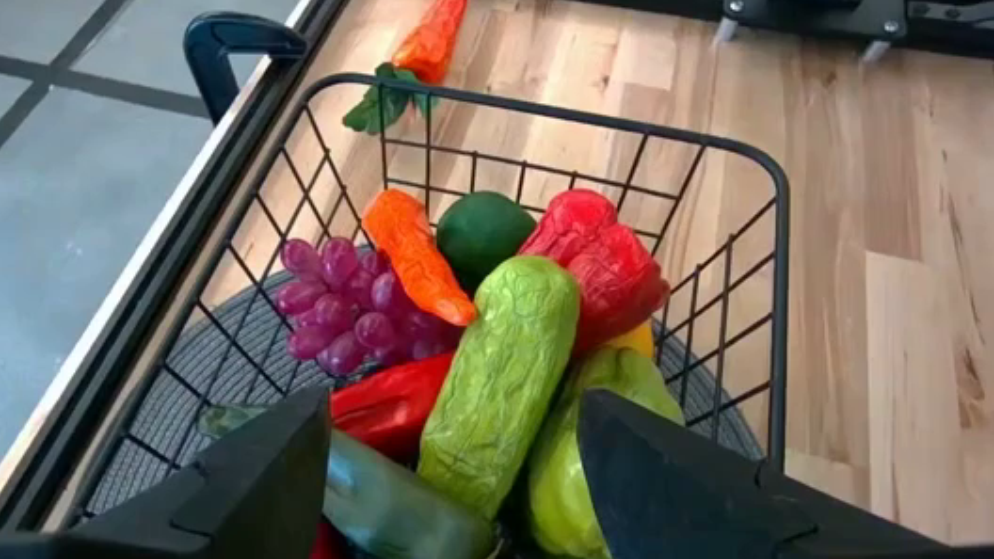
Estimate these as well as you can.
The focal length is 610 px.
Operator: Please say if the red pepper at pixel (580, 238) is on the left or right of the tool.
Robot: Right, that's it.
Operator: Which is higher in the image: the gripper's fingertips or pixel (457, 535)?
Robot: In the image, the gripper's fingertips appear higher than pixel (457, 535).
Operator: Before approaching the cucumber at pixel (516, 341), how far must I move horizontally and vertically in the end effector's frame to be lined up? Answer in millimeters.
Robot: Move 30mm right and 35mm down.
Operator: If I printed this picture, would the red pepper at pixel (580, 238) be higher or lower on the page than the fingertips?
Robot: The red pepper at pixel (580, 238) is higher in the picture.
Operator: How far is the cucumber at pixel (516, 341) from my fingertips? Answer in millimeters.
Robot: Estimated at 126mm.
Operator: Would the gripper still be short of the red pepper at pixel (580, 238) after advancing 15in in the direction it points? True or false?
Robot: false
